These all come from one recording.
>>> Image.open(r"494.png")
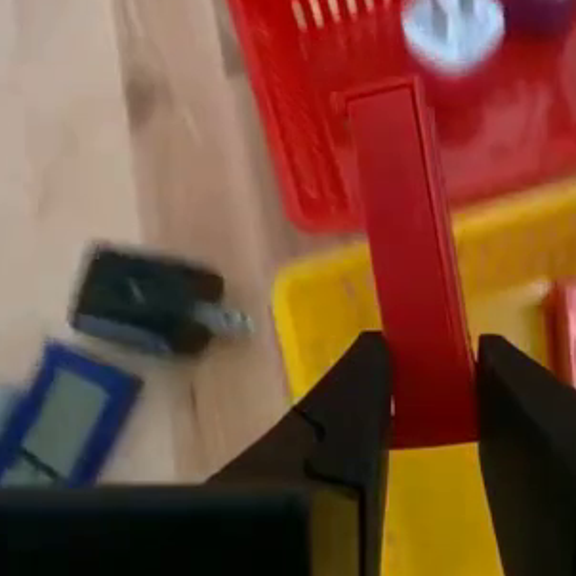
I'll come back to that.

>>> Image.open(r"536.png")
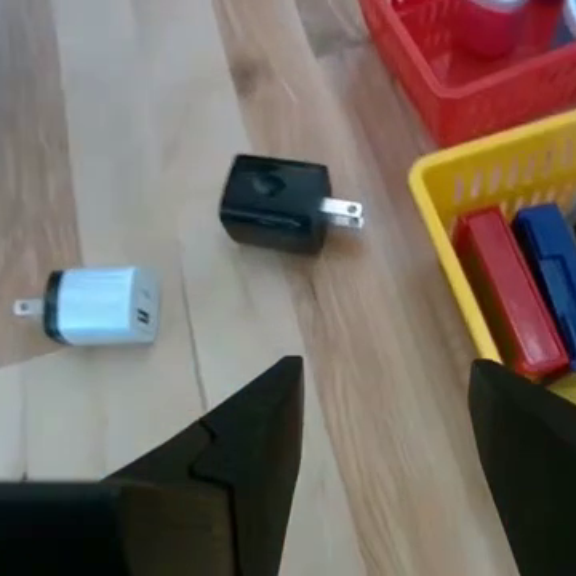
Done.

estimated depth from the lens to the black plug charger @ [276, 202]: 20 cm
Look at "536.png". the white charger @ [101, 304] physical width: 3 cm
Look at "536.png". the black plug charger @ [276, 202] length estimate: 6 cm
